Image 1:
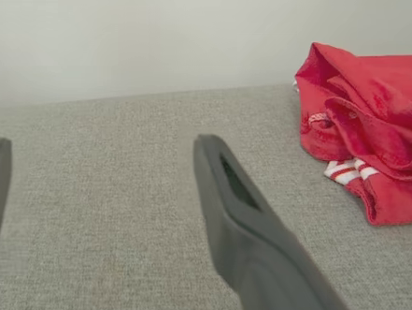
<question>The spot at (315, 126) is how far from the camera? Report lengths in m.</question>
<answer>0.306 m</answer>
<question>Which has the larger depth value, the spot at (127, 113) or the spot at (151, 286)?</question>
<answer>The spot at (127, 113)</answer>
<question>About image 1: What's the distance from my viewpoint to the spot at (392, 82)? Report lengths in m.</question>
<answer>0.316 m</answer>
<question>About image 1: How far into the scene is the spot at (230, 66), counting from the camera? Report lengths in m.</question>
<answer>0.555 m</answer>
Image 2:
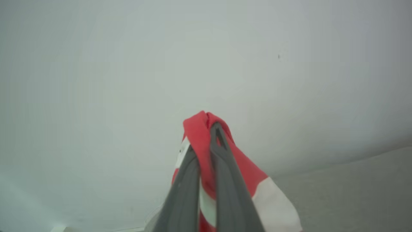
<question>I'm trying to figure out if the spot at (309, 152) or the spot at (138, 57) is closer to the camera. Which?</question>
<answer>The spot at (138, 57)</answer>
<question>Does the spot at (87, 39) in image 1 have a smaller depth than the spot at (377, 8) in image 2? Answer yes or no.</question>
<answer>No</answer>
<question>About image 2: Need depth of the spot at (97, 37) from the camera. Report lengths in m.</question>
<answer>0.354 m</answer>
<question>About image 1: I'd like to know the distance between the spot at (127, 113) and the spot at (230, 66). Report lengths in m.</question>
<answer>0.220 m</answer>
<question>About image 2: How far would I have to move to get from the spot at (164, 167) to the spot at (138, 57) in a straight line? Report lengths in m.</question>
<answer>0.331 m</answer>
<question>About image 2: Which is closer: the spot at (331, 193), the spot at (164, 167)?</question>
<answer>The spot at (331, 193)</answer>
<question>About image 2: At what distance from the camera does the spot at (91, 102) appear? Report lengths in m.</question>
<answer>0.421 m</answer>
